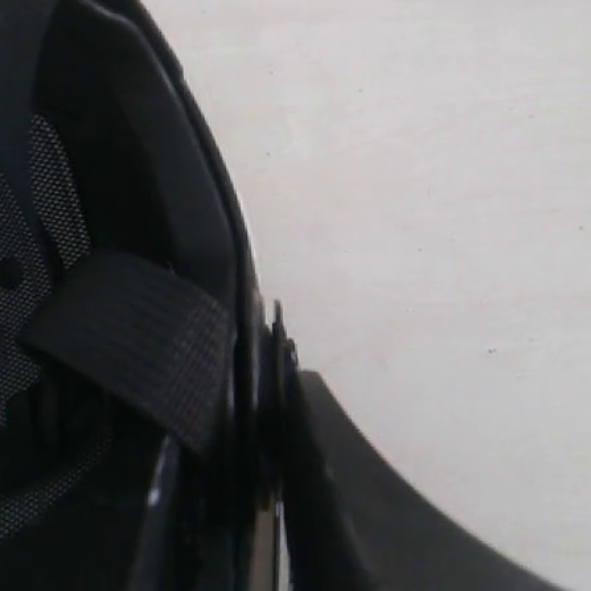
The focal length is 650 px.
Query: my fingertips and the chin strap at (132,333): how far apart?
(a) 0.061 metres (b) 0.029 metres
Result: (b)
